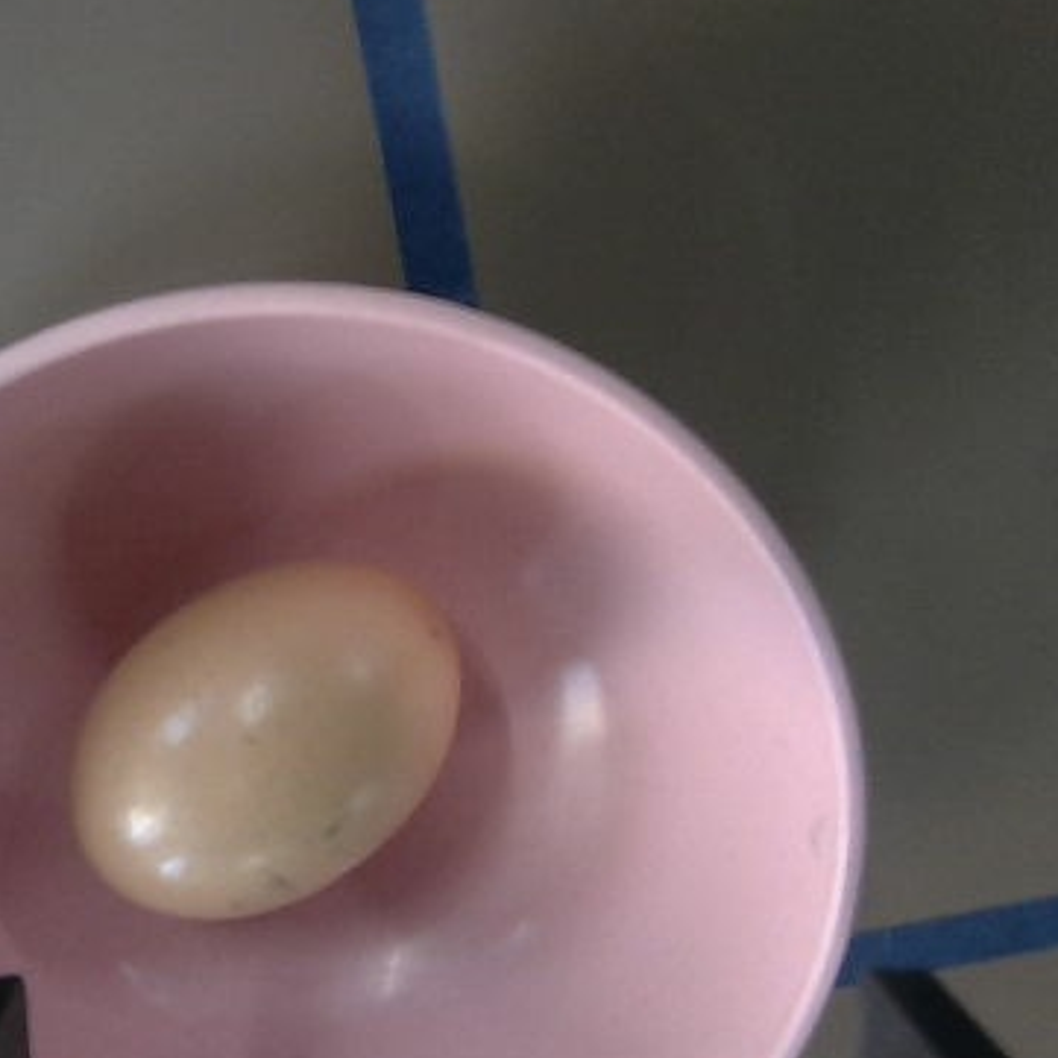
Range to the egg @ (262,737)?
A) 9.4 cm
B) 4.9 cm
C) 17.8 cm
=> C) 17.8 cm
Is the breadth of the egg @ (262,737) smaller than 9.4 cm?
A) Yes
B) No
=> A) Yes
